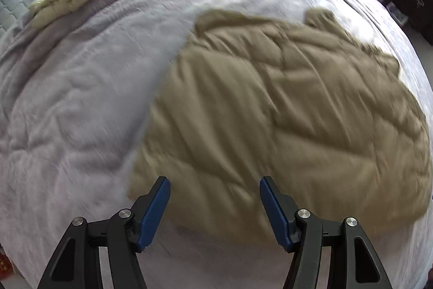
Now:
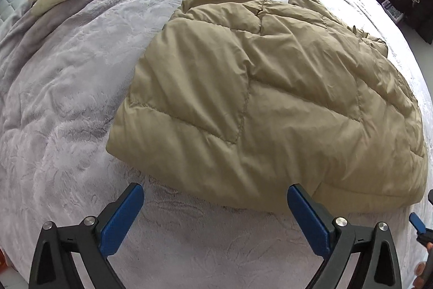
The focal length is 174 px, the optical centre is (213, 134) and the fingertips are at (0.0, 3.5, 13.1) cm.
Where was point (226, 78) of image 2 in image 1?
[250, 126]
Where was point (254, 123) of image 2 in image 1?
[278, 174]
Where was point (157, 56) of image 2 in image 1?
[175, 96]
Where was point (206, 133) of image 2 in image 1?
[231, 184]
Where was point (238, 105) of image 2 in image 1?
[263, 156]
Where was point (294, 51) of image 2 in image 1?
[319, 94]
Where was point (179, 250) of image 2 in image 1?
[199, 278]
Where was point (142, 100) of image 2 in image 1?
[161, 148]
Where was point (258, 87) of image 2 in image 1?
[282, 137]
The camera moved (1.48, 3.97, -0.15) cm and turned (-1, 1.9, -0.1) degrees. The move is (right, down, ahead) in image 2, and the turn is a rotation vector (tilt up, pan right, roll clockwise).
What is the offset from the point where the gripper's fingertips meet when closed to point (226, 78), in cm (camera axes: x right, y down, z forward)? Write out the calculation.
Match in image 1: (250, 126)
Lens distortion: small
Corrected for the turn = (250, 126) rotated by (1, -1.9, 0.1) degrees = (244, 123)
Shift in y = 123 − 78 = 45 px
Pixels from centre = 123 − 134 = -11 px
Depth = (focal length × move down − pixels from centre × move ahead) / shift = (174 × 3.97 − (-11) × (-0.15)) / 45 = (690.78 − 1.65) / 45 = 689.13 / 45 = 15.3 cm
Right of the camera ≈ 1.2 cm
Down from the camera ≈ -5.1 cm
Offset = (right, down, depth) − fingertips = (1.2, -5.1, 15.3) − (0.0, 3.5, 13.1) = (1.2, -8.6, 2.2) cm
If I closed now, would that point be between the fingertips? no
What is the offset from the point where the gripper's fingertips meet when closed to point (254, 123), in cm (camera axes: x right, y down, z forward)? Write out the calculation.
Match in image 1: (278, 174)
Lens distortion: small
Corrected for the turn = (278, 174) rotated by (1, -1.9, 0.1) degrees = (271, 170)
Shift in y = 170 − 123 = 47 px
Pixels from centre = 170 − 134 = 36 px
Depth = (focal length × move down − pixels from centre × move ahead) / shift = (174 × 3.97 − 36 × (-0.15)) / 47 = (690.78 − (-5.4)) / 47 = 696.18 / 47 = 14.8 cm
Right of the camera = (x − centre x) × depth / focal length = (254 − 213) × 14.8 / 174 = 3.5 cm
Down from the camera = (y − centre y) × depth / focal length = (123 − 134) × 14.8 / 174 = -0.9 cm
Offset = (right, down, depth) − fingertips = (3.5, -0.9, 14.8) − (0.0, 3.5, 13.1) = (3.5, -4.4, 1.7) cm
If I closed now, would that point be between the fingertips? no
